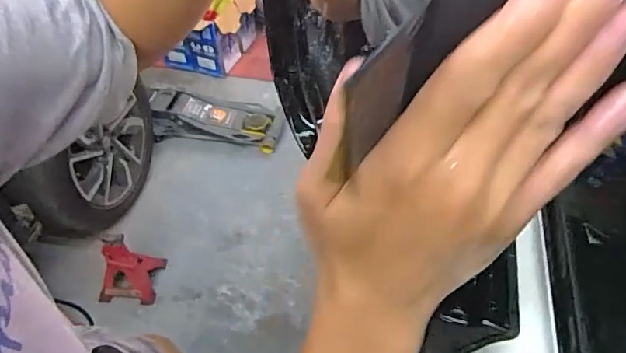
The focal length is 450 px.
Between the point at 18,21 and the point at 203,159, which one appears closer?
the point at 18,21

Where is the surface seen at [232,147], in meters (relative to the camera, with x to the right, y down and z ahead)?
(-0.349, -0.127, 1.971)

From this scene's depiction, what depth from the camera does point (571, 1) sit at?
0.156 metres

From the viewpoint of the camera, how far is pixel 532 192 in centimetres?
19.3

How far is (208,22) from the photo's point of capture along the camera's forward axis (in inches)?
83.45

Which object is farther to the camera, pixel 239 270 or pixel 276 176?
pixel 276 176

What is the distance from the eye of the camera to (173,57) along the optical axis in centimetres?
225.4

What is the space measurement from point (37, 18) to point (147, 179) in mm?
1649

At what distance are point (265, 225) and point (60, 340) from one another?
1.308m

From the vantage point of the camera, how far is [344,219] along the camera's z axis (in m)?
0.197

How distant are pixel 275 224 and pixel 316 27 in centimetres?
141.6

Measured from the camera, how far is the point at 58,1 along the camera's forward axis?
30.8 centimetres

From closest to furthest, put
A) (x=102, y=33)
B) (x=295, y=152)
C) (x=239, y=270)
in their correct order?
(x=102, y=33) → (x=239, y=270) → (x=295, y=152)

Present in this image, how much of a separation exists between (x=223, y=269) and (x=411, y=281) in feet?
4.683

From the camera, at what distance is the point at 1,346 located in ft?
0.965

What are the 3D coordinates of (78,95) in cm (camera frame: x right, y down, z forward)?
(-17.5, -6.1, 33.9)

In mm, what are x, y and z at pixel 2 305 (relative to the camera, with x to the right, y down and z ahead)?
(-205, 85, 300)

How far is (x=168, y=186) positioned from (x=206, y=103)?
0.442 metres

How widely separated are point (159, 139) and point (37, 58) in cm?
177.9

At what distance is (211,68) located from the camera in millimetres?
2237

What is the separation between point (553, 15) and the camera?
15.8 centimetres

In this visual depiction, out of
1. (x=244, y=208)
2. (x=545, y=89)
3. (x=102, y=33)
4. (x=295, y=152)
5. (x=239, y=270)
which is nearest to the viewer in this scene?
(x=545, y=89)

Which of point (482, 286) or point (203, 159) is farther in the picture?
point (203, 159)
